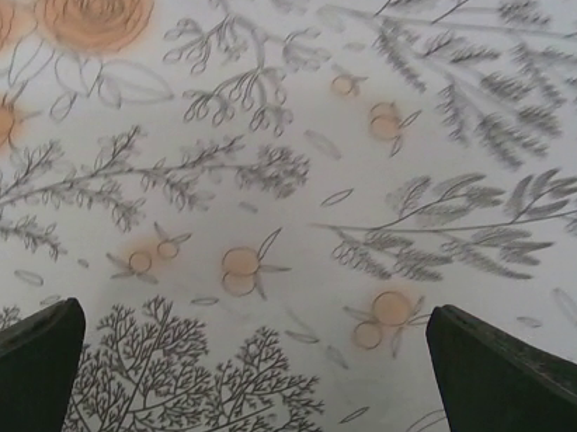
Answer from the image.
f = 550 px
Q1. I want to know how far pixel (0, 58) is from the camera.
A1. 18.1 centimetres

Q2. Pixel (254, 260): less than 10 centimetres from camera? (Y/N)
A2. N

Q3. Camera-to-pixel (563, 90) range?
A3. 19.7 centimetres

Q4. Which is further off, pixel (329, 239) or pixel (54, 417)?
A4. Pixel (329, 239)

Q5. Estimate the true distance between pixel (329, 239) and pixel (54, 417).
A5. 9.2 centimetres

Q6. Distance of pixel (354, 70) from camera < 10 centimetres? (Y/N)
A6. N

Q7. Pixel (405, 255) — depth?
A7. 17.3 centimetres

